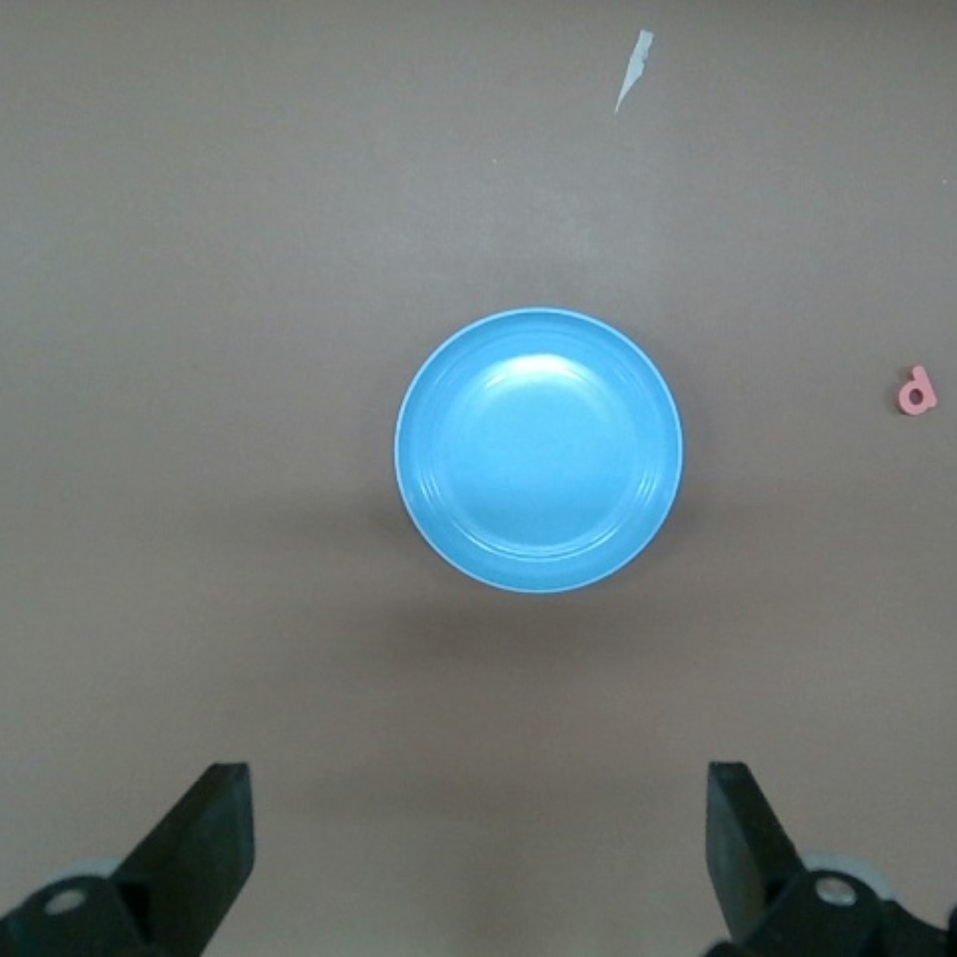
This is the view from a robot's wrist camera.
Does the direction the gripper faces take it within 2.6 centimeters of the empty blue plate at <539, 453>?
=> no
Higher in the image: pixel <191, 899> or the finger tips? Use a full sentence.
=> The finger tips are higher in the image.
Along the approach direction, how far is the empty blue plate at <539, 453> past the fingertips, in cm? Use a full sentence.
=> Along where the gripper points, the separation between its tips and the empty blue plate at <539, 453> is 39.4 centimeters.
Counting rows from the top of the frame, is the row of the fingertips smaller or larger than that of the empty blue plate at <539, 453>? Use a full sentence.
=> The row number is larger for the fingertips.
